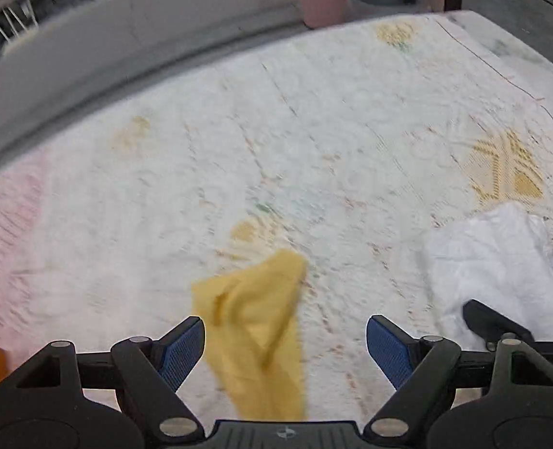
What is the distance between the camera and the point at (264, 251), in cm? Depth: 24.7 cm.
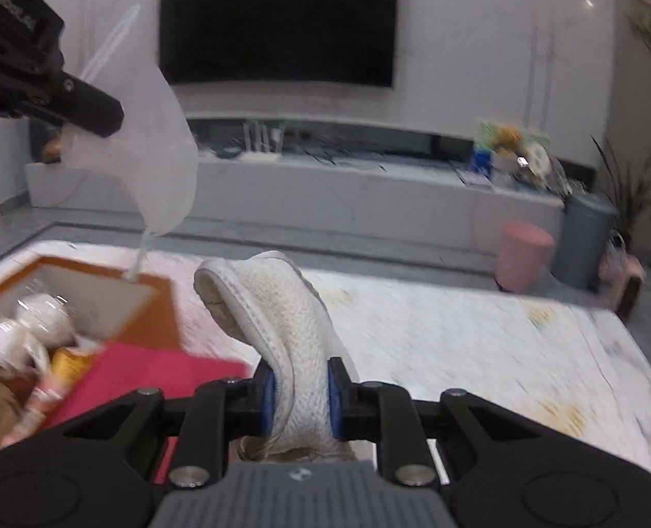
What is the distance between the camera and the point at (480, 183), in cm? Depth: 165.6 cm.
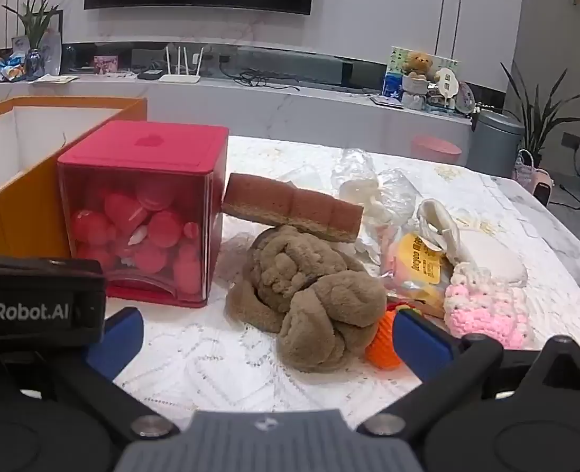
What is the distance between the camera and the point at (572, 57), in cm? Depth: 178.3 cm.
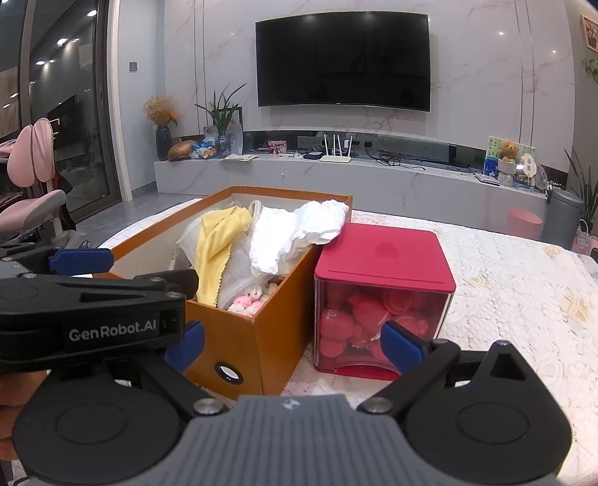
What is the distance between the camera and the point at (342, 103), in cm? Depth: 171.3 cm.
